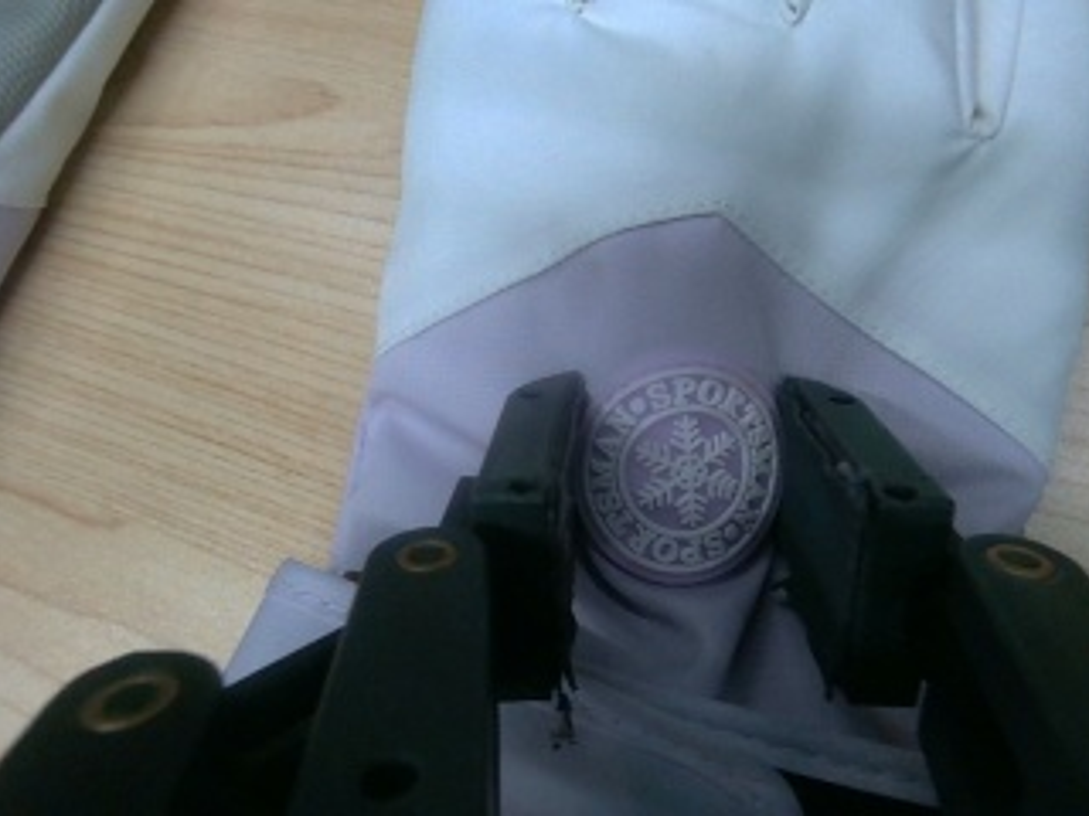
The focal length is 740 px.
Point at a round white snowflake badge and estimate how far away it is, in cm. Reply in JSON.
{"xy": [678, 470], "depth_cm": 9.1}
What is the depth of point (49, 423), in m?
0.146
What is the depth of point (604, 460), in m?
0.092
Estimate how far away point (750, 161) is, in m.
0.123
